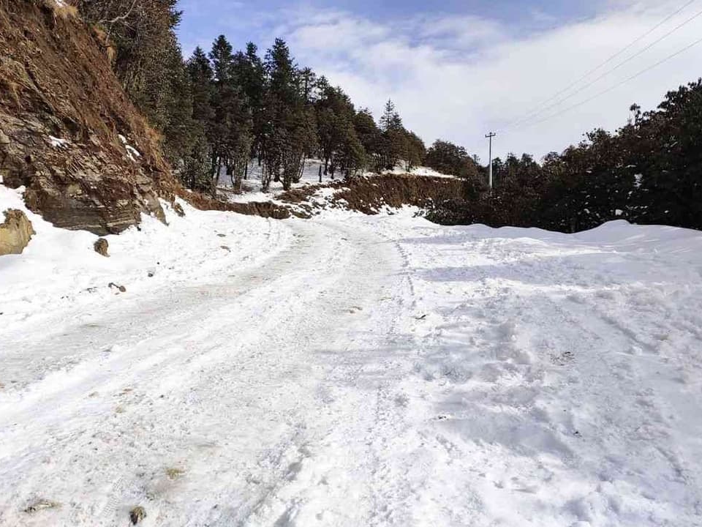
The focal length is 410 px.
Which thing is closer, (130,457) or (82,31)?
(130,457)

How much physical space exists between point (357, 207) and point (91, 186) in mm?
37731

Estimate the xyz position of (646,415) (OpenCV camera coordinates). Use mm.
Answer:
(2427, 1245, 3335)

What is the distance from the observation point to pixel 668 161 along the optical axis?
16337 millimetres

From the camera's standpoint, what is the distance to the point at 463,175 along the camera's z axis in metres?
75.1

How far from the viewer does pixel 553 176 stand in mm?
25182

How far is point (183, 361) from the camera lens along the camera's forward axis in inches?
174

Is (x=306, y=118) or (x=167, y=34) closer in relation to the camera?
(x=167, y=34)

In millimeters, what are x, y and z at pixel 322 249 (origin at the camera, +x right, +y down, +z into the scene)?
(-934, -439, 13200)

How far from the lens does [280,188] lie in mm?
43415

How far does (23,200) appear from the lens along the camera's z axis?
8.47m

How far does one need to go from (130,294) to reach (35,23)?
9.29 metres

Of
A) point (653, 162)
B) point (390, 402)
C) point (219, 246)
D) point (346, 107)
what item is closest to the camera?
point (390, 402)

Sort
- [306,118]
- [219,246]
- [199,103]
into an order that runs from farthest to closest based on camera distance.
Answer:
[306,118] → [199,103] → [219,246]

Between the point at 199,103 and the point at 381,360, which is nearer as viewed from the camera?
the point at 381,360

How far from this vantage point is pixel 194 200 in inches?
863

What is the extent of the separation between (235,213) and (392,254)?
594 inches

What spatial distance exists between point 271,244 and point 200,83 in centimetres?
3209

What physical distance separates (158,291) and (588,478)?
7.02 m

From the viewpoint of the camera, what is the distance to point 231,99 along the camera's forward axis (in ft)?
139

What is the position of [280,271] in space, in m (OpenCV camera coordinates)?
(-1.64, 0.19, 9.51)

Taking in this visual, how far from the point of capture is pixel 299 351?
4.79 meters

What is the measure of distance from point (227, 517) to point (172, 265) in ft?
26.1
